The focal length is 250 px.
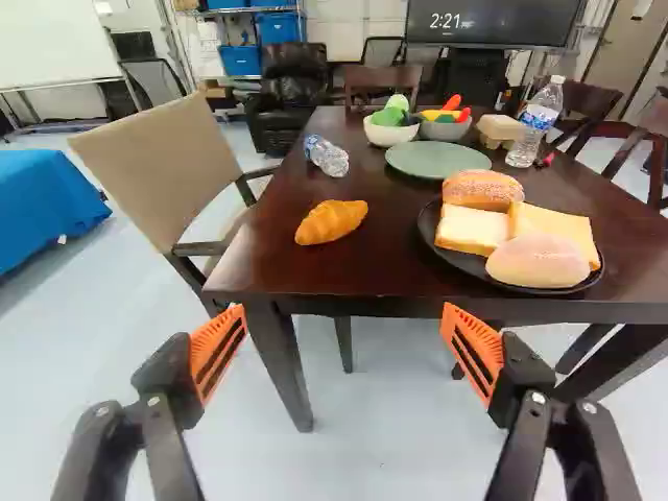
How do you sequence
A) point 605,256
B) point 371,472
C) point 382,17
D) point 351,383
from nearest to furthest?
point 605,256 < point 371,472 < point 351,383 < point 382,17

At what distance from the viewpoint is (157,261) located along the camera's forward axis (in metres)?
1.441

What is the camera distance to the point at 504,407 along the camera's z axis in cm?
11.3

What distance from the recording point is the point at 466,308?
0.316 metres

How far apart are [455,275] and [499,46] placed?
3593 millimetres

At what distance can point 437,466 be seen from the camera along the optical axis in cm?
71.9

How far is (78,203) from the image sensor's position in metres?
1.491

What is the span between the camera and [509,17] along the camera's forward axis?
2.430m

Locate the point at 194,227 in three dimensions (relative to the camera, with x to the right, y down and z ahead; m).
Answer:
(-1.014, -0.220, 1.686)

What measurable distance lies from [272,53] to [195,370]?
3173 millimetres

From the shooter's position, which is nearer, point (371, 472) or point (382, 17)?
point (371, 472)

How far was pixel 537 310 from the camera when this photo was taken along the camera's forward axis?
311mm

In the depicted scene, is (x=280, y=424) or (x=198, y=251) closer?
(x=198, y=251)

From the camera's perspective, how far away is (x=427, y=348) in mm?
997

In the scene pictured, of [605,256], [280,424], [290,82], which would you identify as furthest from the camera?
[290,82]

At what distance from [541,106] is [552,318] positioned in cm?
48.7

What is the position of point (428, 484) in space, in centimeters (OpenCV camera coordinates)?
(23.7, 63.5, 68.7)

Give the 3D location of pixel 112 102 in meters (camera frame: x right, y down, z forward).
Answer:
(-3.346, -2.259, 3.491)

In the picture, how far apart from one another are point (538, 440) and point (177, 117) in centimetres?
84.6

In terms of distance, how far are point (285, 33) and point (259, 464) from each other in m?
3.492

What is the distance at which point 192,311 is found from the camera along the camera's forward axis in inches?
45.83

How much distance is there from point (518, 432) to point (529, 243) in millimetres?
268
